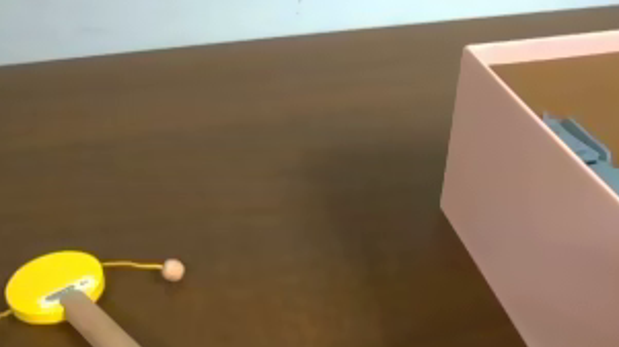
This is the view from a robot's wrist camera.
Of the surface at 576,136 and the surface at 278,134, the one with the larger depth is the surface at 278,134.
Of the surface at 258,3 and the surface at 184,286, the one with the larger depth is the surface at 258,3.
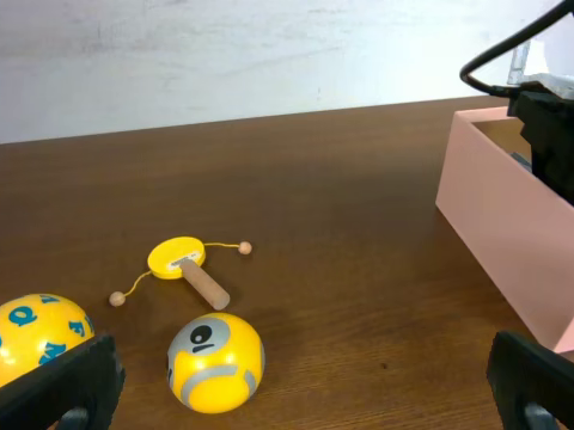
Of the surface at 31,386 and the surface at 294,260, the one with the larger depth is the surface at 294,260.
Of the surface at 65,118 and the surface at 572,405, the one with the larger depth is the surface at 65,118.
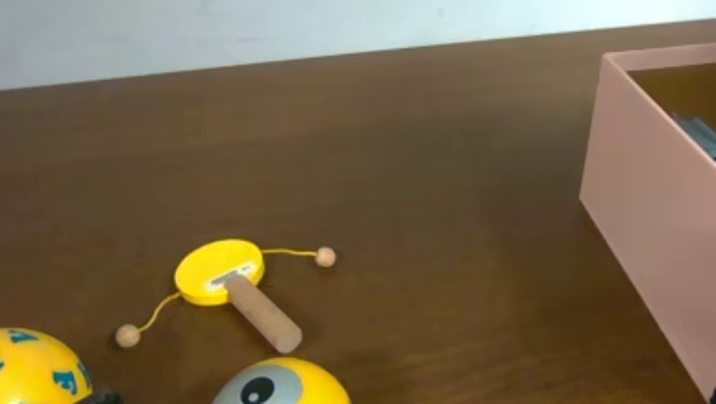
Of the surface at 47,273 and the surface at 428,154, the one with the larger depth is the surface at 428,154.
